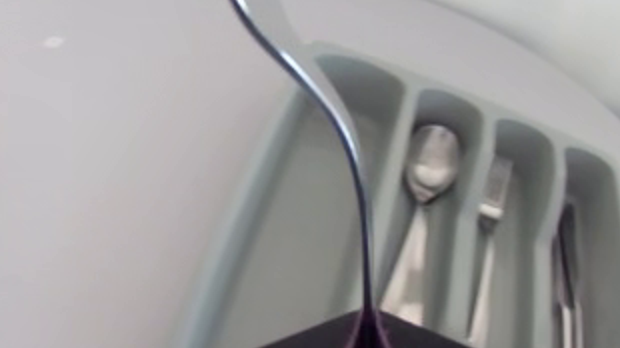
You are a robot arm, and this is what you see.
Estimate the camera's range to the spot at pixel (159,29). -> 43.1 centimeters.
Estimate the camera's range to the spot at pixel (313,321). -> 27.2 centimeters.
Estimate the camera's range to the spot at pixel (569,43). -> 55.1 centimeters.
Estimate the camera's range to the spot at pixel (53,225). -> 28.5 centimeters.
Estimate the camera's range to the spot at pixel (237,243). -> 28.2 centimeters.
